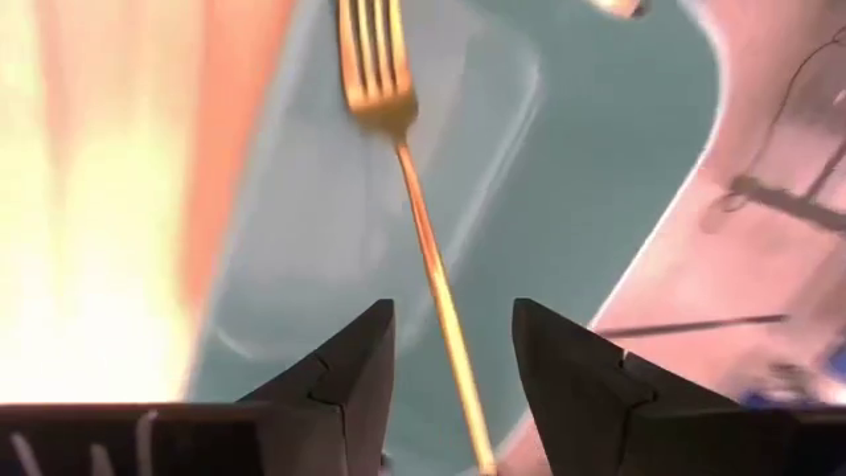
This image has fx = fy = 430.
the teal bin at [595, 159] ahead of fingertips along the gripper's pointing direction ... 3.2 inches
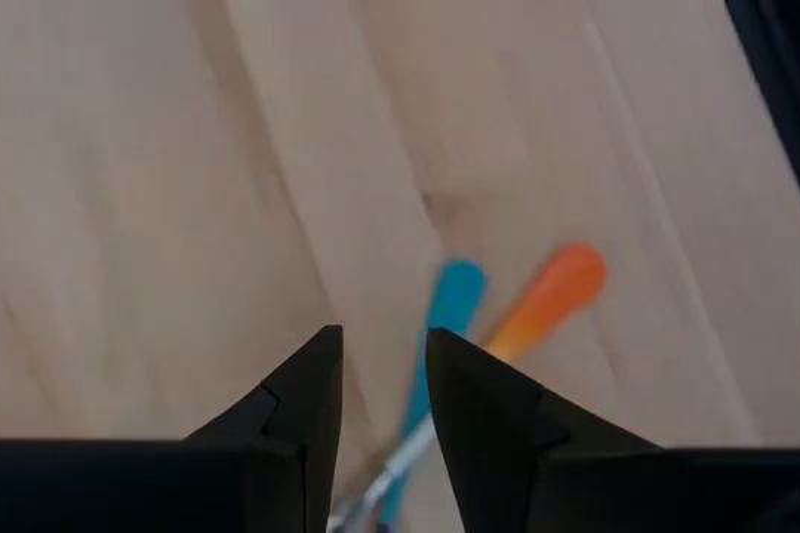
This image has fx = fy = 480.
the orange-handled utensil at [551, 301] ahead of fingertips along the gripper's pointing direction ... 2.8 inches
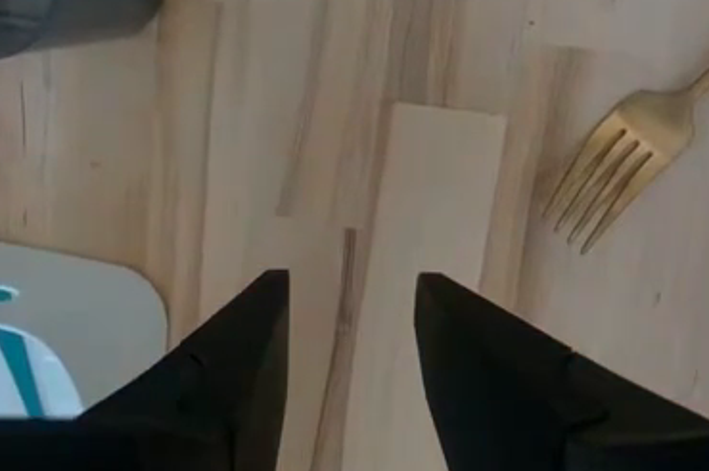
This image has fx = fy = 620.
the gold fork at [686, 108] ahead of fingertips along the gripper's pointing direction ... 4.4 inches
